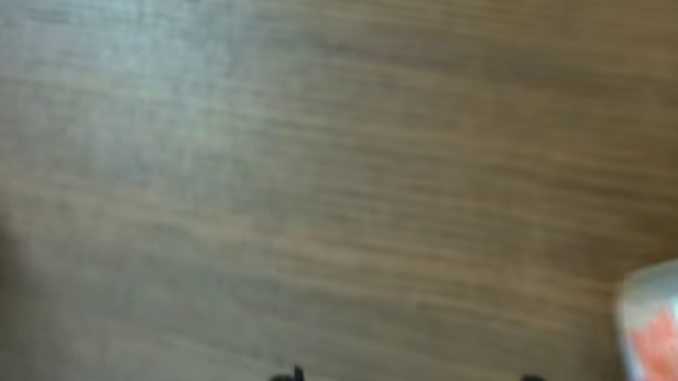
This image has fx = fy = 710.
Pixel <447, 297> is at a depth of 14.8 cm.
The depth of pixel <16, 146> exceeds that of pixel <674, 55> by 5.3 cm.
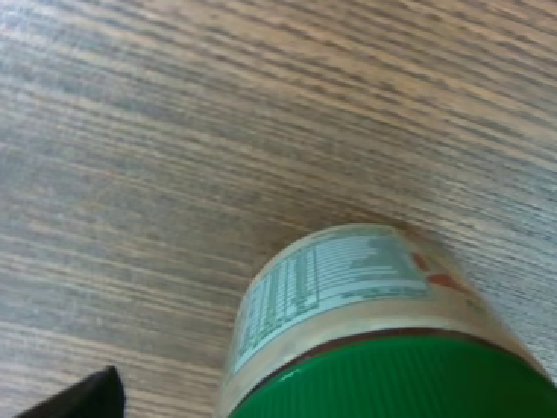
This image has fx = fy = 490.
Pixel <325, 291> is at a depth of 9.3 cm.
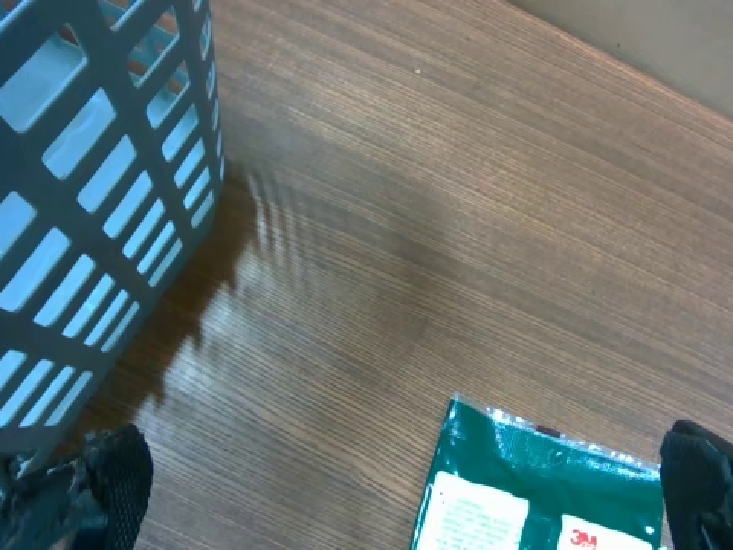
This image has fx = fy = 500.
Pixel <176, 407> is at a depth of 28.2 cm.
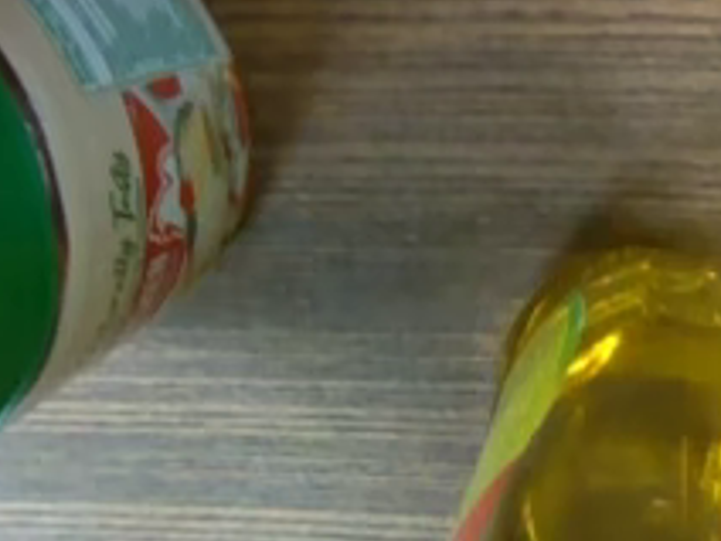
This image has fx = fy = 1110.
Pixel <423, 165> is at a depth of 17.5 cm.
